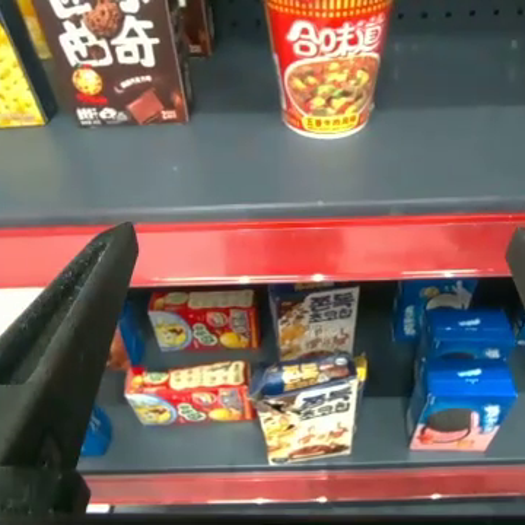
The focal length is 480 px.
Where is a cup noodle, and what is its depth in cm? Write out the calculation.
Location: (325, 61)
Edge pixels: (277, 69), (378, 69)
Size in the image = 378 - 277 = 101 px
Real size: about 6.9 cm
Distance from the camera = focal length * real size / size in the image = 480 * 6.9 / 101 = 32.8 cm
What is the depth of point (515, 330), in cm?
69.6
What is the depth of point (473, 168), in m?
0.326
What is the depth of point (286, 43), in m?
0.306
